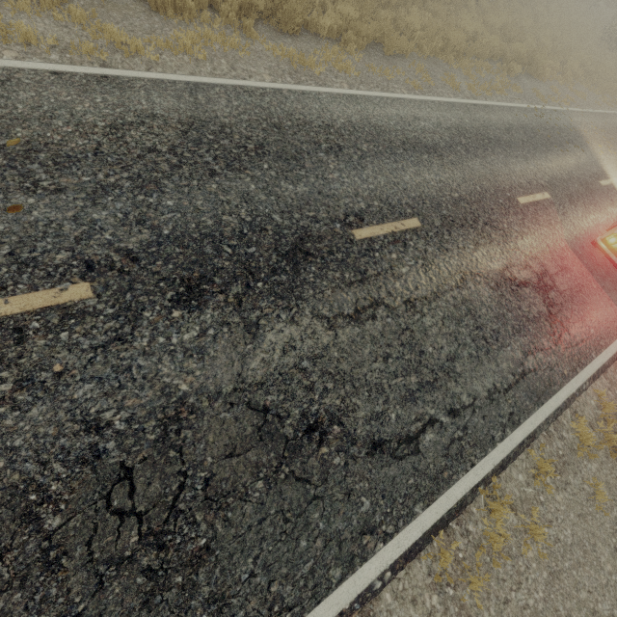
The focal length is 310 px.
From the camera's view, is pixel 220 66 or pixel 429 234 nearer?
pixel 429 234

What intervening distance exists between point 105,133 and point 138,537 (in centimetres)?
460

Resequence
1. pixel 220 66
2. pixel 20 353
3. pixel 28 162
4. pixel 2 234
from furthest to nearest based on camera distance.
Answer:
1. pixel 220 66
2. pixel 28 162
3. pixel 2 234
4. pixel 20 353

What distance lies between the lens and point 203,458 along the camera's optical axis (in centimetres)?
288

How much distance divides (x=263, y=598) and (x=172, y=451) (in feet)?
4.84

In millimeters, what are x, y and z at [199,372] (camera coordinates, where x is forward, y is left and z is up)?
(3158, 1120, -656)

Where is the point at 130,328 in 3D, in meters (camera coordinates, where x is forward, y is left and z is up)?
(3.10, 1.79, -0.20)

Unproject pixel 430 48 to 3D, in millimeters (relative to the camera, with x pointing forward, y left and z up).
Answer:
(9688, -3830, 8159)

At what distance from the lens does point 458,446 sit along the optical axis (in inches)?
156

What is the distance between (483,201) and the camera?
6578 millimetres

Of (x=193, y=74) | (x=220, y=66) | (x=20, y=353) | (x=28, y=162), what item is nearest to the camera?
(x=20, y=353)

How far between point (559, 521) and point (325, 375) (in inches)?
155

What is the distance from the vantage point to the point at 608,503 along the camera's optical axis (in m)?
4.67

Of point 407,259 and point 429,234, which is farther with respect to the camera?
point 429,234

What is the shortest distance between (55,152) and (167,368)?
2.98 meters

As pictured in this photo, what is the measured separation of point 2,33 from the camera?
422cm

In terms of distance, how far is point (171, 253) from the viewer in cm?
359

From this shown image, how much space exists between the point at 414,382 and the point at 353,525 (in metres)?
1.82

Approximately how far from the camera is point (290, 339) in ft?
12.0

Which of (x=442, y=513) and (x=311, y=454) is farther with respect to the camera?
(x=442, y=513)

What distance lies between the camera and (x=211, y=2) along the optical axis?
21.9ft

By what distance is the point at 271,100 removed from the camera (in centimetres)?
565

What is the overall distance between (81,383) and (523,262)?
7334mm
